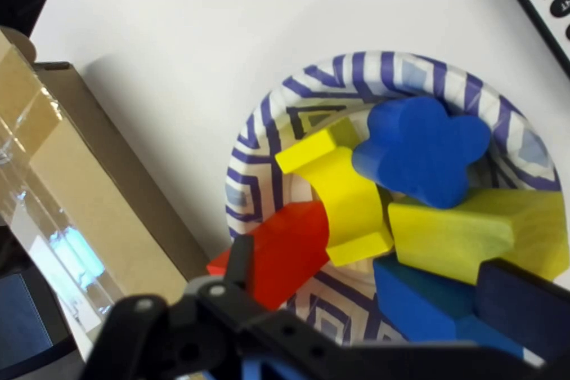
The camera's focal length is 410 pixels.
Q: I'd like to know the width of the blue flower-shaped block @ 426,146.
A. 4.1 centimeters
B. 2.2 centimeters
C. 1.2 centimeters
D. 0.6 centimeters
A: A
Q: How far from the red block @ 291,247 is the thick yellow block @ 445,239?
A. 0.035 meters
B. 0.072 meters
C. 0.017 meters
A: B
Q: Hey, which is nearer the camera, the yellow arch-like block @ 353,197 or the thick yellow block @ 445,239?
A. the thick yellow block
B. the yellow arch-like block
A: A
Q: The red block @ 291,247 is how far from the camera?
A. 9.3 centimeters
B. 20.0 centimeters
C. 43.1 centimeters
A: B
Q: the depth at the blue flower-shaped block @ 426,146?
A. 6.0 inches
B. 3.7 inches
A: A
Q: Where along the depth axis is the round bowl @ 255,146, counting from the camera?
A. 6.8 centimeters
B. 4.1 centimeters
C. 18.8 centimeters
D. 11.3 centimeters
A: C
